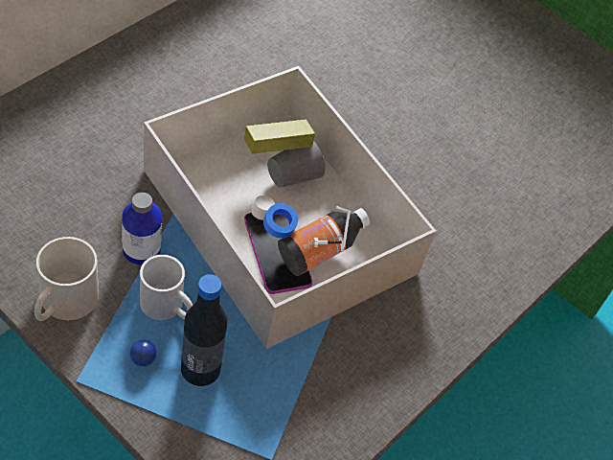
A ruler laid along the mug near (66, 268) would read about 13 centimeters.
The real width of the mug near (66, 268) is roughly 8 centimeters.
The 3D distance between the mug near (66, 268) and the ball near (143, 353) comes to 20 centimeters.
